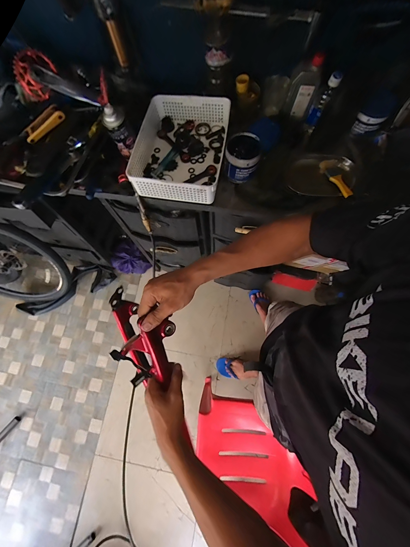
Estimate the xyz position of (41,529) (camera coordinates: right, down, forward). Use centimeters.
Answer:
(-83.5, 131.2, 117.8)

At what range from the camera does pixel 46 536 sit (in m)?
1.169

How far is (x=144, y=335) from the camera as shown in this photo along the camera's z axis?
0.409 metres

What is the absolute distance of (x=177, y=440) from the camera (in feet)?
1.291

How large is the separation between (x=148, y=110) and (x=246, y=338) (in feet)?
3.989

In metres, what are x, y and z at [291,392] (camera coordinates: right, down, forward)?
(0.139, 0.192, 0.371)

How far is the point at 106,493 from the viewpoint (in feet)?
4.034

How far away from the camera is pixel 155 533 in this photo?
118.4cm

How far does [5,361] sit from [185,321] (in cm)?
115.0

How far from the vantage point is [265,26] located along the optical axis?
0.595 meters

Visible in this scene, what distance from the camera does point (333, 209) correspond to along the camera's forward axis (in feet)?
2.197

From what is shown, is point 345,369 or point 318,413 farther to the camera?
point 318,413

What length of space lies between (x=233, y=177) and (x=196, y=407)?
4.120ft

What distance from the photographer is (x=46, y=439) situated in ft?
4.296

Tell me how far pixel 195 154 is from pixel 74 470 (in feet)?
5.544

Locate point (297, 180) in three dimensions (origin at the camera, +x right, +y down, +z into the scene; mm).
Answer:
(275, -274, 681)

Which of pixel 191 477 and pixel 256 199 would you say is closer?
pixel 191 477

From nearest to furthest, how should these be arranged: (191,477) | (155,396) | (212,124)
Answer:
(191,477) < (155,396) < (212,124)

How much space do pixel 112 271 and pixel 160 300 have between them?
126.8 centimetres

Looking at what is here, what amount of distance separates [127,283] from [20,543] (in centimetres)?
141.8

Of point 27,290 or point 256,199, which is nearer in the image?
point 256,199

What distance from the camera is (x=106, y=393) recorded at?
1.369 m

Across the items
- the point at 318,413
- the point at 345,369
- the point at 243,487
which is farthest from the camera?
the point at 243,487
